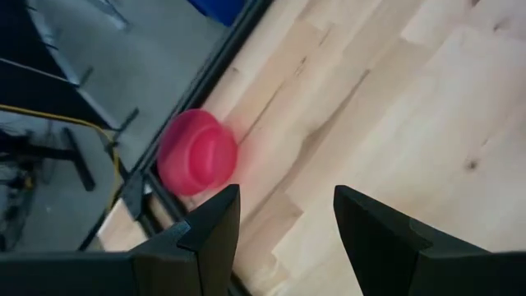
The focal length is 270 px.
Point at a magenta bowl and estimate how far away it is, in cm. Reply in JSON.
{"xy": [197, 154], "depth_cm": 41.1}
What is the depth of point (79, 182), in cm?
213.9
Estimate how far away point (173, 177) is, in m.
0.410
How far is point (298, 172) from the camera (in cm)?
32.9
